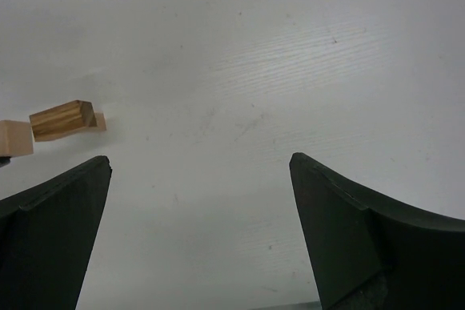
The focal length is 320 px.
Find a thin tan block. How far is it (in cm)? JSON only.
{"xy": [3, 138], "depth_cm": 26.6}
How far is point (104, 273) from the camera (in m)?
0.428
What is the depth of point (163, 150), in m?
0.420
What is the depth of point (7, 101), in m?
0.457
